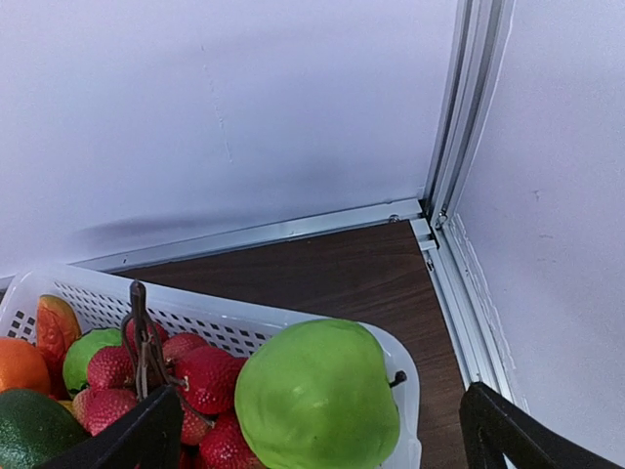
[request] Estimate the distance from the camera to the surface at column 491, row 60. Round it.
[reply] Roughly 21 cm.
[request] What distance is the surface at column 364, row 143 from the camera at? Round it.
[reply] Roughly 30 cm.
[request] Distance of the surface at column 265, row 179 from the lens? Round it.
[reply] Roughly 31 cm.
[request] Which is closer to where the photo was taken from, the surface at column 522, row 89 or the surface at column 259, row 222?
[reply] The surface at column 522, row 89.
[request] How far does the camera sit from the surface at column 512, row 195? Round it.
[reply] Roughly 24 cm.
